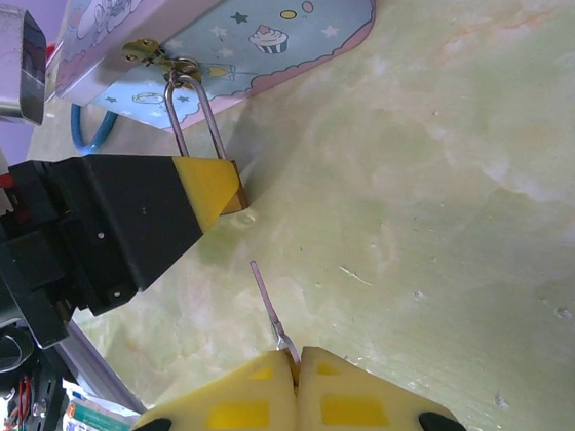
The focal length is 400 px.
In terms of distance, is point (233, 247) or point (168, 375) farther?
point (168, 375)

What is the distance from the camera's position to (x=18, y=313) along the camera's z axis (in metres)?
0.163

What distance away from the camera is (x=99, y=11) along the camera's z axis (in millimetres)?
202

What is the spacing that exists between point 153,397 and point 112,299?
0.356ft

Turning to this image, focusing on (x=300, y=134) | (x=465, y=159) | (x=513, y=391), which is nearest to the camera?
(x=513, y=391)

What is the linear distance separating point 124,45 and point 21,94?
47mm

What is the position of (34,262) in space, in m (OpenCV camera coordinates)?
(-0.089, 0.016, 0.139)

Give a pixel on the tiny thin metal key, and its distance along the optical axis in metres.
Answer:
(268,295), 0.188 metres

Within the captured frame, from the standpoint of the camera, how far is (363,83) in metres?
0.171

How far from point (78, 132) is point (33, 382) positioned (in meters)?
0.246

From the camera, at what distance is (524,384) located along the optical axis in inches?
4.42

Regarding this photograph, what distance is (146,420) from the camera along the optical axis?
64mm

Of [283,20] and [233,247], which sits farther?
[233,247]

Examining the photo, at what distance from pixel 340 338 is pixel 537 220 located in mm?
81

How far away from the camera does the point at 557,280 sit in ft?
0.366

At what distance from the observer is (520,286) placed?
0.117 metres

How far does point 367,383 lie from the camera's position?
7.3 cm

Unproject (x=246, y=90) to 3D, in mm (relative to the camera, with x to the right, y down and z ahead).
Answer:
(-22, -67, 215)
